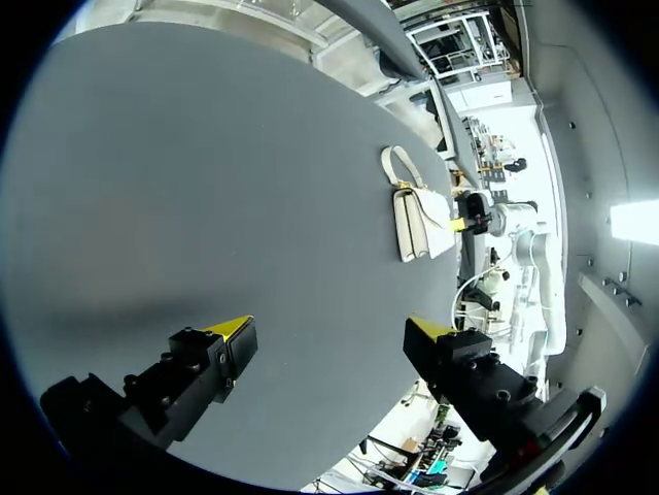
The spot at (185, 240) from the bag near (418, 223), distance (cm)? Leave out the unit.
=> 36.5
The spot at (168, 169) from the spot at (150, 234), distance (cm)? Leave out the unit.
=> 5.7
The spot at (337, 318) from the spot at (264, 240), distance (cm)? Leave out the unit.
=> 14.4
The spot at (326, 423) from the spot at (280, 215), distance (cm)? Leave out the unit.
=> 31.2
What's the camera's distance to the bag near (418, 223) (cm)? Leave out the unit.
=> 37.9
